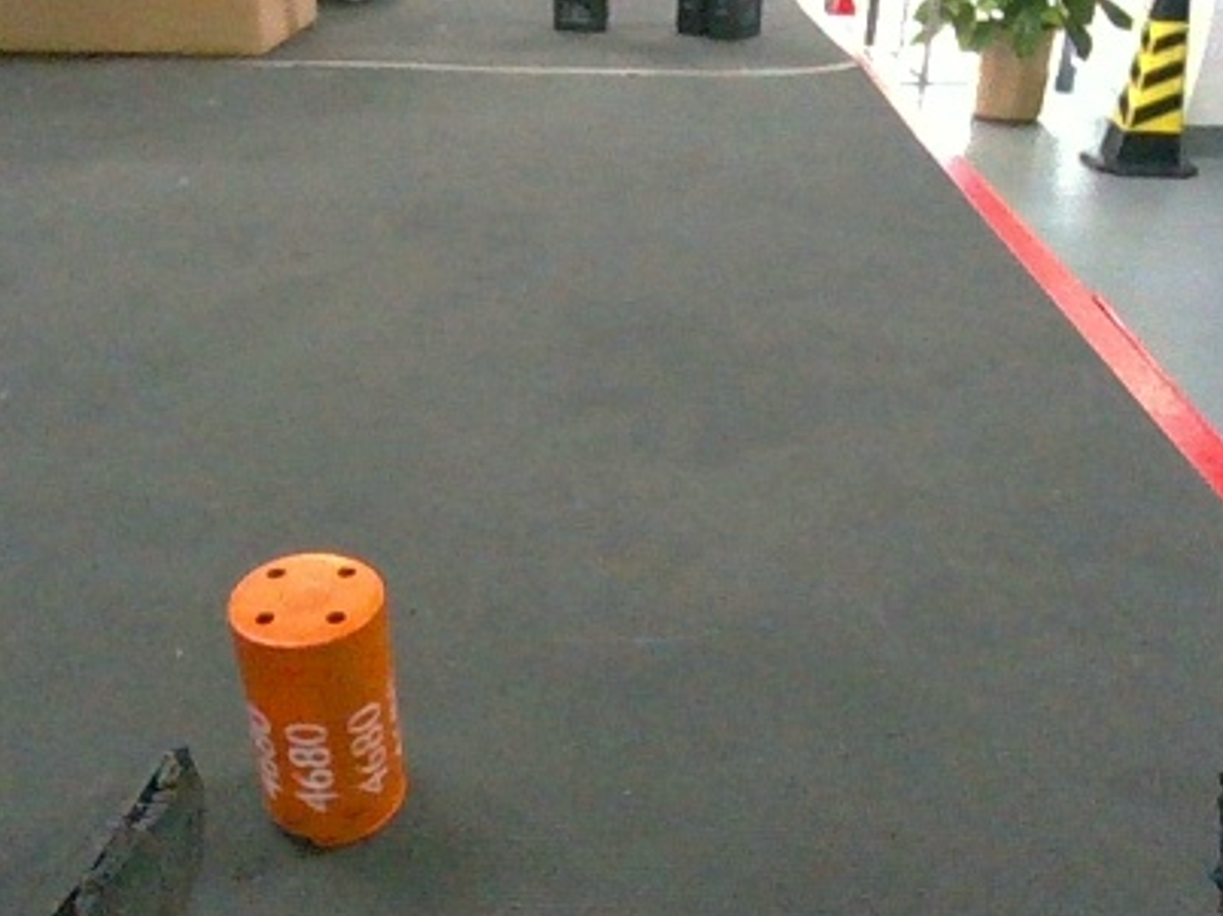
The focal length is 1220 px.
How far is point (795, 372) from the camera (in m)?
0.692
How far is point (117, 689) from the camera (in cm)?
43.6
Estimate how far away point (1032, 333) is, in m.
0.746
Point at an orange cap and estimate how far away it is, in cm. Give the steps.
Position in the image: (317, 698)
Endpoints: (297, 556), (353, 843)
Apparent span = √((353 − 297)² + (843 − 556)²) = 292 px
Physical span ≈ 8.9 cm
Depth = focal length × physical span / apparent span = 1220 × 8.9 / 292 = 37.2 cm
